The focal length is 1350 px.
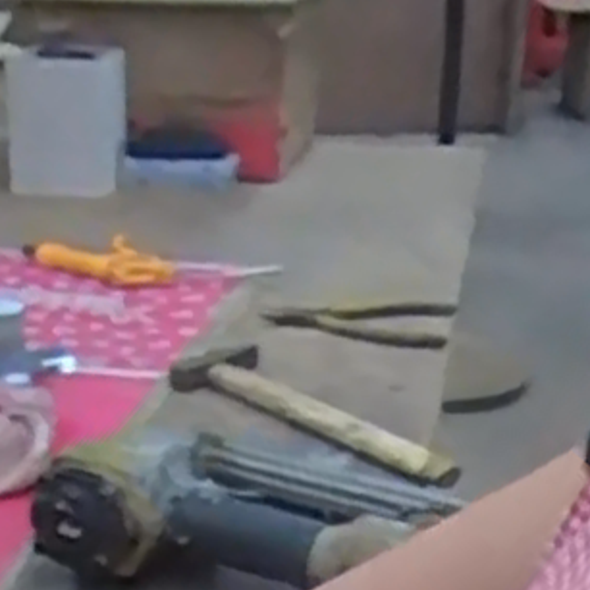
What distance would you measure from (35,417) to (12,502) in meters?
0.084

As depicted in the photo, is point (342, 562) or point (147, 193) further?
point (147, 193)

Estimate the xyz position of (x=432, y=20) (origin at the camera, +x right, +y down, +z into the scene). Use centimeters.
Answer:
(26.7, -53.7, 275.9)

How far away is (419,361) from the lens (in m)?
0.997

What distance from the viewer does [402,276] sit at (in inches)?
47.95

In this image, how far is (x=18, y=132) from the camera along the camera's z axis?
1.498m

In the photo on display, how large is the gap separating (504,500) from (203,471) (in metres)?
0.295

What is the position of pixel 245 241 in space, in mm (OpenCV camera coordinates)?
(-55, -58, 1511)

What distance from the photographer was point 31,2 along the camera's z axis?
154.4 cm

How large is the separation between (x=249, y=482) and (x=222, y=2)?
0.922 meters

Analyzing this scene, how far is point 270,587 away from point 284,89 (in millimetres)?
981

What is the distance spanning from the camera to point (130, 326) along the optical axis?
1082 mm

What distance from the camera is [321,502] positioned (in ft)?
2.373

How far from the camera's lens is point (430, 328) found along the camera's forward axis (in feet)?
3.548

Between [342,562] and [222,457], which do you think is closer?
[342,562]

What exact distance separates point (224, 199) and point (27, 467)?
2.700 ft

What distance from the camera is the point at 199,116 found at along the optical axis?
5.005ft

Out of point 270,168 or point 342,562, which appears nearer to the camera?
point 342,562

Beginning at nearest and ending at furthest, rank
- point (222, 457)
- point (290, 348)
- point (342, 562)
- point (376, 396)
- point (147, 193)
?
1. point (342, 562)
2. point (222, 457)
3. point (376, 396)
4. point (290, 348)
5. point (147, 193)

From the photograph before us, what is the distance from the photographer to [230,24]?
60.61 inches

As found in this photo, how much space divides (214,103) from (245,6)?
118 millimetres

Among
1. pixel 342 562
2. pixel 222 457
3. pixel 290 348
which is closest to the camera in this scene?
pixel 342 562

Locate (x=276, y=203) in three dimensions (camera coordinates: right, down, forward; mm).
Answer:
(-22, -105, 1581)
